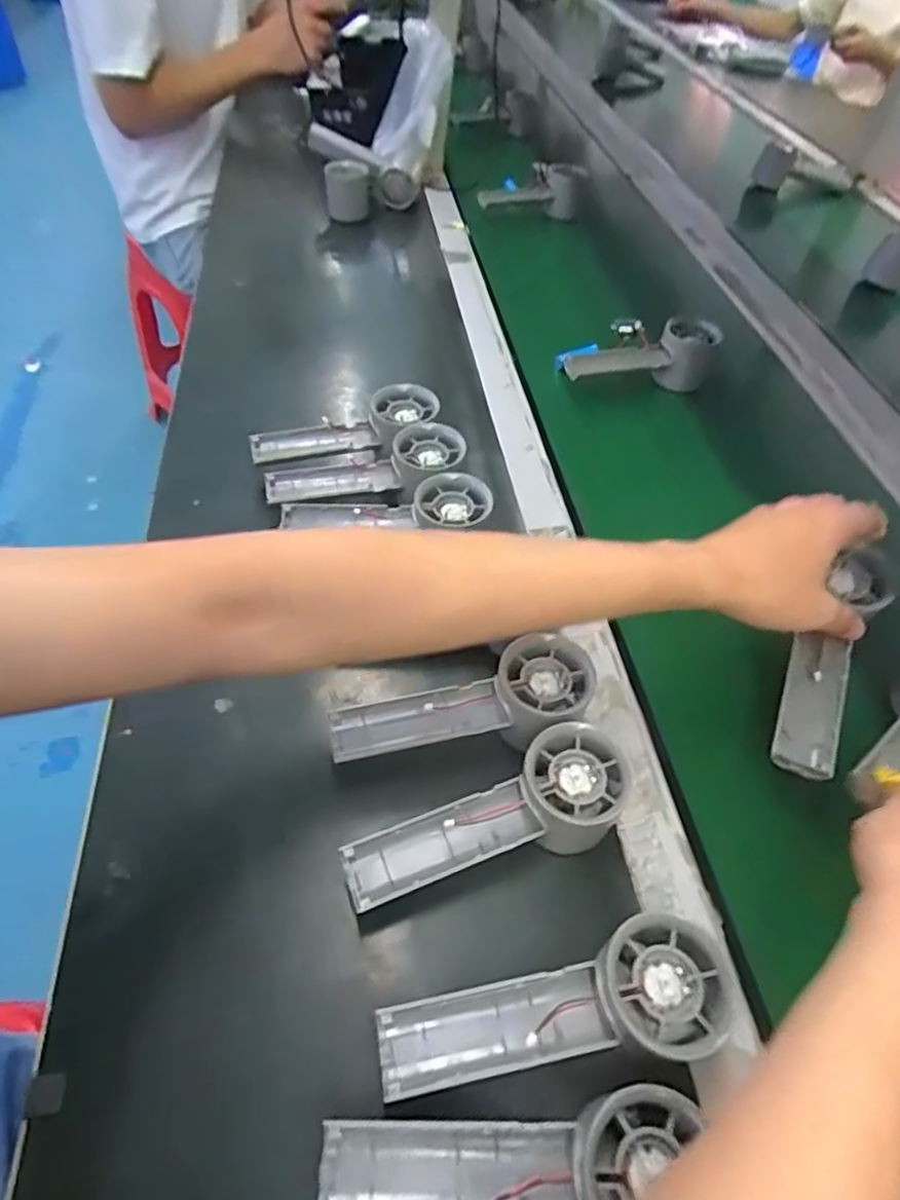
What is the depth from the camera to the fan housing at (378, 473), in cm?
52.5
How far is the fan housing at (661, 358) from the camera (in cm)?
66.3
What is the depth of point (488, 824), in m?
0.328
